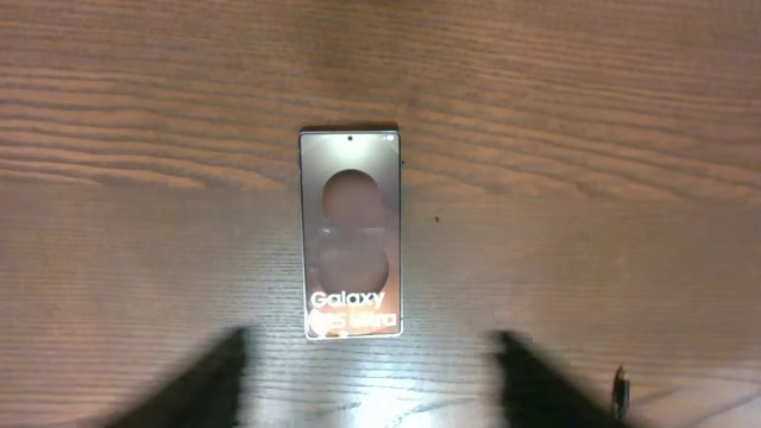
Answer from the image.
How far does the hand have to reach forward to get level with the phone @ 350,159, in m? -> 0.21
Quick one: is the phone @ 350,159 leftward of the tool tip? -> yep
